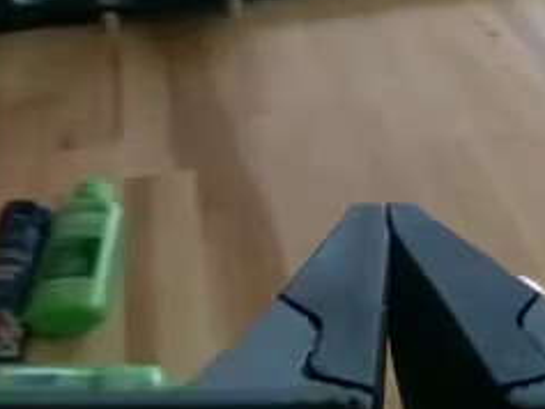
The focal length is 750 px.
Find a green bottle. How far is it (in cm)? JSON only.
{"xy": [70, 292], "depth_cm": 36.7}
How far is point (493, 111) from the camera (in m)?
0.519
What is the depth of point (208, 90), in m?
0.551
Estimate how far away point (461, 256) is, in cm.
8.4
